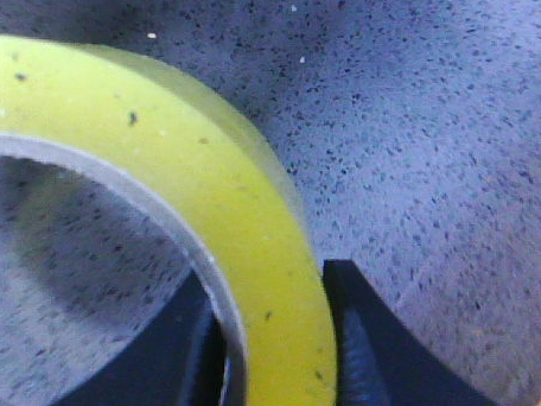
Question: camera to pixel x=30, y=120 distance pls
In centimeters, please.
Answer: Roughly 7.8 cm.

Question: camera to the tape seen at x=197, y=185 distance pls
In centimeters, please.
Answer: Roughly 8.2 cm.

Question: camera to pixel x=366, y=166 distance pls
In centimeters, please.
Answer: Roughly 22.4 cm.

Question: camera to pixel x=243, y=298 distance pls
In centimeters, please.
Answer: Roughly 8.6 cm.

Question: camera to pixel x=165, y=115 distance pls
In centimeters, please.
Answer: Roughly 7.9 cm.

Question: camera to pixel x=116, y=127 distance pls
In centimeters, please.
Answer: Roughly 7.8 cm.

